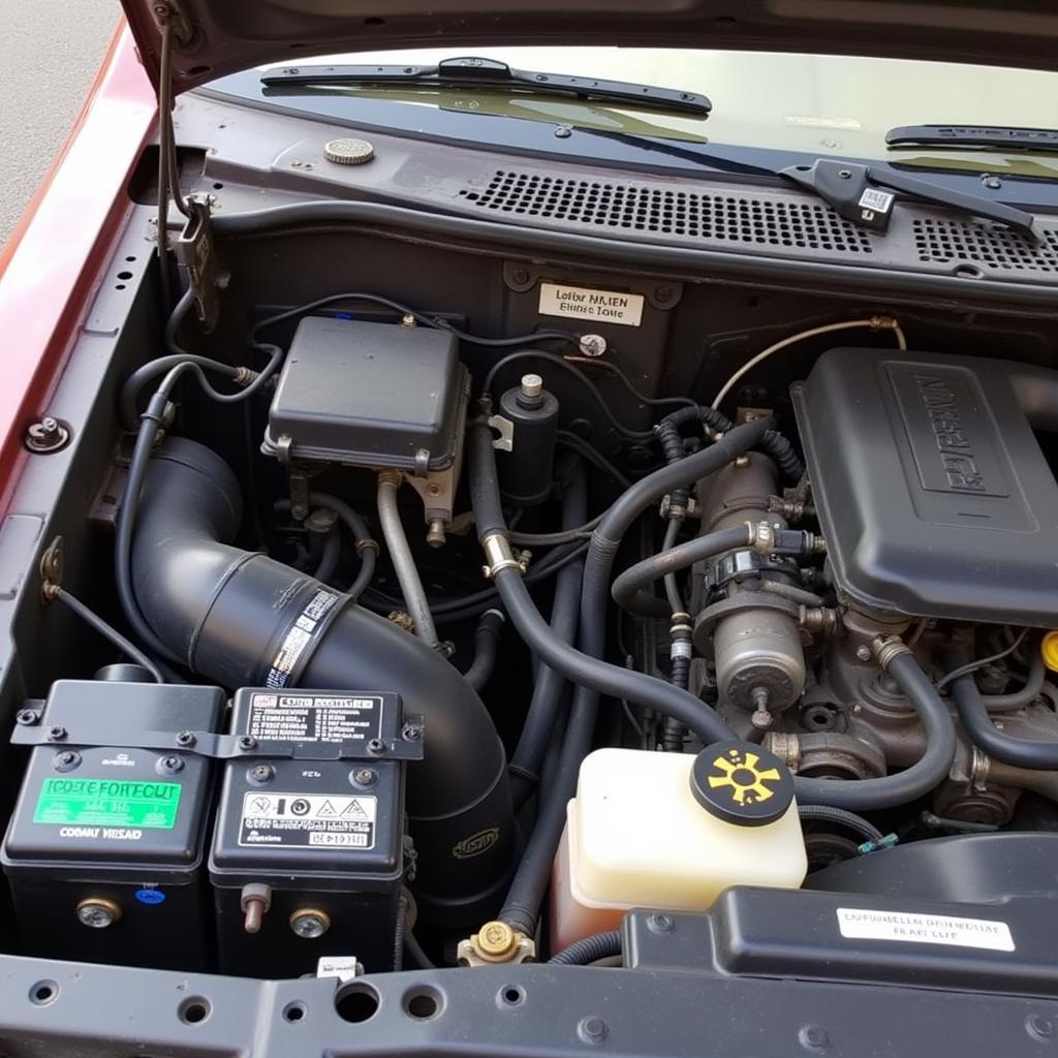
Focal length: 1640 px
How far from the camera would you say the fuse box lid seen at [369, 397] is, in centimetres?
approximately 150.2 cm
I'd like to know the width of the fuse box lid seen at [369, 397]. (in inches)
approximately 7.0 in
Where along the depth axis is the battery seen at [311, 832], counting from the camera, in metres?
approximately 1.186 m
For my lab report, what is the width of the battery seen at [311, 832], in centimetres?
approximately 13.9 cm
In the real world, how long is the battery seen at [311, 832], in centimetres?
approximately 21.1 cm
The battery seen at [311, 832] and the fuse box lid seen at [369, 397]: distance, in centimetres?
approximately 46.5 cm
